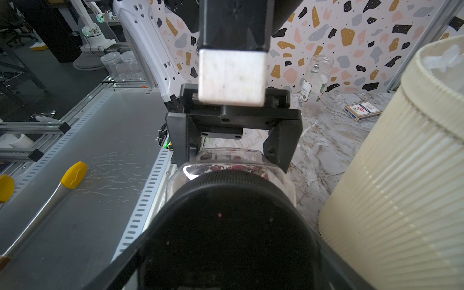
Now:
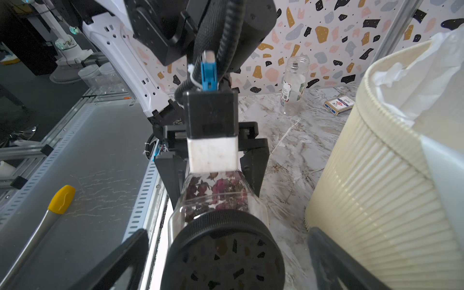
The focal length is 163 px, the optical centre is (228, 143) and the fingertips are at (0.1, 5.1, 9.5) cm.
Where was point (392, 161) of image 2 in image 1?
[448, 148]
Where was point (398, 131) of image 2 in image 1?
[462, 109]
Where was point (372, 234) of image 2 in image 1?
[407, 237]
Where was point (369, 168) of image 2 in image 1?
[412, 159]
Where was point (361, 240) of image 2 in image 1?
[390, 245]
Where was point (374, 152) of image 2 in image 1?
[423, 140]
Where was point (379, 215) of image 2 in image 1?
[419, 215]
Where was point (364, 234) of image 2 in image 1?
[396, 238]
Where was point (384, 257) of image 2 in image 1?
[420, 265]
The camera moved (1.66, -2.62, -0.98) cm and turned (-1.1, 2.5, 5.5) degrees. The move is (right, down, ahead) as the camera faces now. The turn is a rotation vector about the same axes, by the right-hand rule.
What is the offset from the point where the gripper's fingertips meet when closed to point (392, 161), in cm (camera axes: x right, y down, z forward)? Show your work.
In image 1: (448, 148)
Lens distortion: small
Without the rotation = (448, 148) rotated by (1.1, -2.5, -5.5) degrees = (429, 125)
Disparity in x = 429 − 392 = 37 px
Pixels from centre = 429 − 228 = 201 px
Depth = (focal length × move right − pixels from centre × move ahead) ÷ disparity = (163 × 1.66 − 201 × (-0.98)) ÷ 37 = (270.58 − (-196.98)) ÷ 37 = 467.56 ÷ 37 = 12.6 cm
Right of the camera = (x − centre x) × depth ÷ focal length = (392 − 228) × 12.6 ÷ 163 = 12.7 cm
Down from the camera = (y − centre y) × depth ÷ focal length = (161 − 143) × 12.6 ÷ 163 = 1.4 cm
Offset = (right, down, depth) − fingertips = (12.7, 1.4, 12.6) − (0.1, 5.1, 9.5) = (12.6, -3.7, 3.1) cm
Is that point where the fingertips would close? no
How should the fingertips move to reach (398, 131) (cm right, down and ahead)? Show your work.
In image 1: (462, 109)
Lens distortion: small
Without the rotation = (462, 109) rotated by (1.1, -2.5, -5.5) degrees = (438, 87)
Disparity in y = 87 − 131 = -44 px
Pixels from centre = 87 − 143 = -56 px
Depth = (focal length × move down − pixels from centre × move ahead) ÷ disparity = (163 × (-2.62) − (-56) × (-0.98)) ÷ (-44) = (-427.06 − 54.88) ÷ (-44) = -481.94 ÷ (-44) = 11.0 cm
Right of the camera = (x − centre x) × depth ÷ focal length = (398 − 228) × 11.0 ÷ 163 = 11.5 cm
Down from the camera = (y − centre y) × depth ÷ focal length = (131 − 143) × 11.0 ÷ 163 = -0.8 cm
Offset = (right, down, depth) − fingertips = (11.5, -0.8, 11.0) − (0.1, 5.1, 9.5) = (11.4, -5.9, 1.5) cm
Is that point where the fingertips would close? no
